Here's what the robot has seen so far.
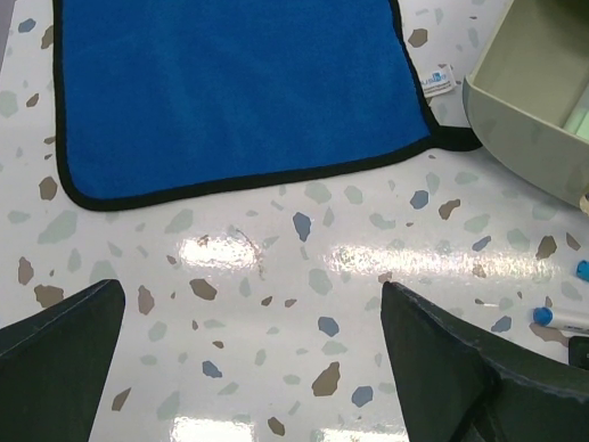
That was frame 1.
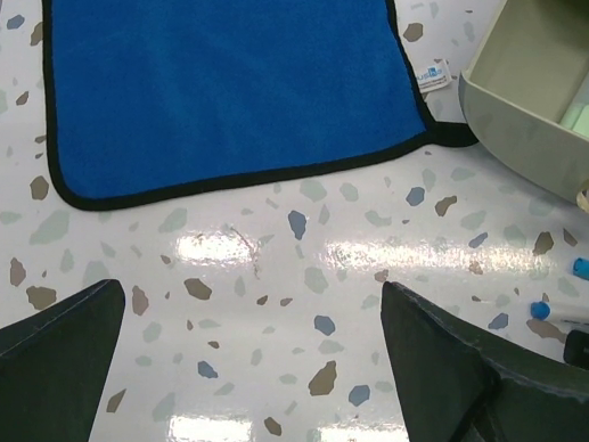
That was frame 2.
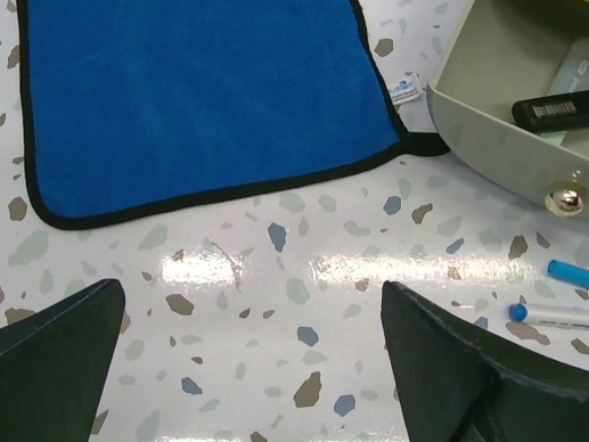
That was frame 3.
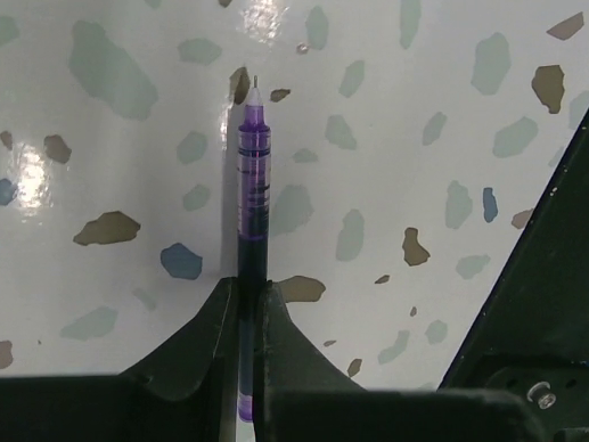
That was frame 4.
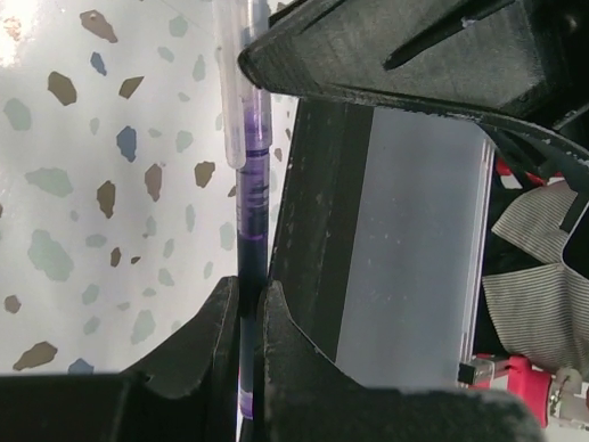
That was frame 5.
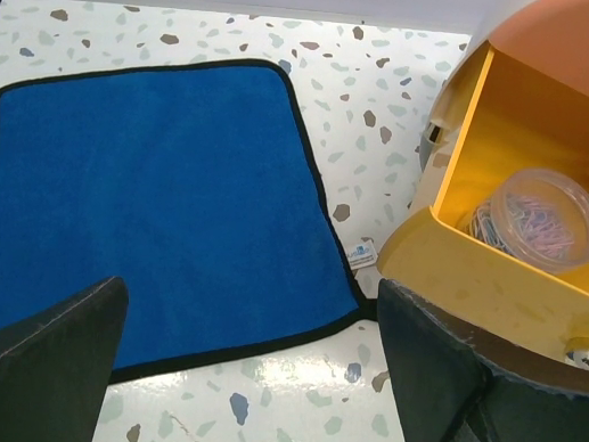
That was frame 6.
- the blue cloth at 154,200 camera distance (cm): 37
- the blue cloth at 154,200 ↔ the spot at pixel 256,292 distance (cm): 12
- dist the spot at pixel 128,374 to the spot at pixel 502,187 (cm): 27
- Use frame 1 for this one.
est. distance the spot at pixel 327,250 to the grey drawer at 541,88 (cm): 19
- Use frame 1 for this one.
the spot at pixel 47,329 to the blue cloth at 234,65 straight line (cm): 29
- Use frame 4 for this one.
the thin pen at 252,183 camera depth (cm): 13
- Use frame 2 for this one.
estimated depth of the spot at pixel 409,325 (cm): 12
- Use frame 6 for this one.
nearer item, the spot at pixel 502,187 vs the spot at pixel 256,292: spot at pixel 502,187
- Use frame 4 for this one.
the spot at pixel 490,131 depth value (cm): 16
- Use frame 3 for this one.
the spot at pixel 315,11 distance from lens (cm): 37
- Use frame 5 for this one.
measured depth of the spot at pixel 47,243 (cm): 20
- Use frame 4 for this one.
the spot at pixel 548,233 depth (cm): 19
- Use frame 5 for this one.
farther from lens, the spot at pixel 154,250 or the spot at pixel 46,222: spot at pixel 154,250
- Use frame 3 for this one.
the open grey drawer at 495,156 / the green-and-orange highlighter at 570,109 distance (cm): 7
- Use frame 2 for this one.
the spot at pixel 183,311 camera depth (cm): 31
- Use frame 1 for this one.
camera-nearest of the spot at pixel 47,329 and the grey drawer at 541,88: spot at pixel 47,329
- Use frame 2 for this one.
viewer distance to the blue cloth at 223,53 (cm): 34
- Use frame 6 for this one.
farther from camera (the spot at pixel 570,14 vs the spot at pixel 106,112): spot at pixel 106,112
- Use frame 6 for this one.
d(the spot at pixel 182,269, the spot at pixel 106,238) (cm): 7
